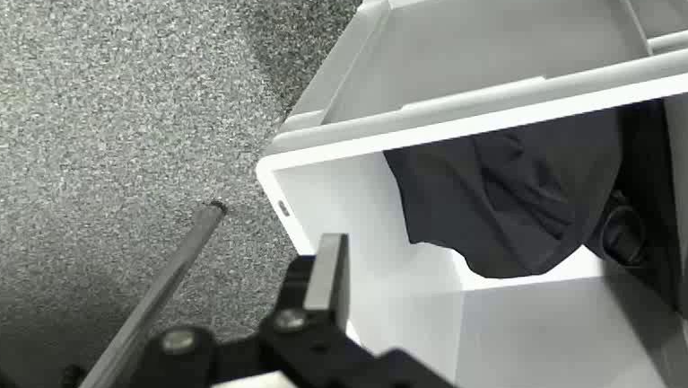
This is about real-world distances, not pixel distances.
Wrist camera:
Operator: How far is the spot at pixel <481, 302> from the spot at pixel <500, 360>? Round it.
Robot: 14 cm
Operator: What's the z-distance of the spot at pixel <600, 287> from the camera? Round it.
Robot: 104 cm
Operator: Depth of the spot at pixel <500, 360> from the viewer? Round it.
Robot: 100 cm
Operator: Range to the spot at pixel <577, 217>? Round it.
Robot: 70 cm
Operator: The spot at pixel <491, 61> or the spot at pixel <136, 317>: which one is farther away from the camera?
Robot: The spot at pixel <136, 317>
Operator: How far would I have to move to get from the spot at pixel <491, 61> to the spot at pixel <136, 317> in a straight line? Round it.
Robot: 99 cm
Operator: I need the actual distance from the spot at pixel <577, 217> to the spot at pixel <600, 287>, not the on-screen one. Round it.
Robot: 41 cm
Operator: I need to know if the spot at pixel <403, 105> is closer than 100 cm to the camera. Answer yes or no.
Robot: Yes
